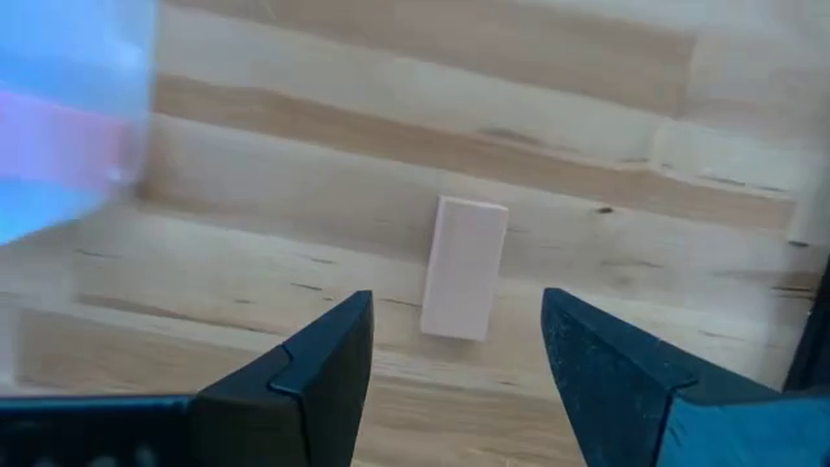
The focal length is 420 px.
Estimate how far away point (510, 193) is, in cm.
20.2
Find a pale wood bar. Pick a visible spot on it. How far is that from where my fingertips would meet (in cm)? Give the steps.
Where the fingertips would meet: at (462, 306), depth: about 10.9 cm
Pale wood bar: at (463, 270), depth: about 20.6 cm
Forward = object depth - fingertip depth = 20.6 - 10.9 = 9.7 cm
Right of the fingertips: about 1.0 cm
Down from the fingertips: about -0.1 cm
Total distance = sqrt(forward^2 + right^2 + down^2) = sqrt(9.7^2 + 1.0^2 + (-0.1)^2) = 9.8 cm
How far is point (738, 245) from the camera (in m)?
0.216
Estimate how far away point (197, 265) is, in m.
0.195
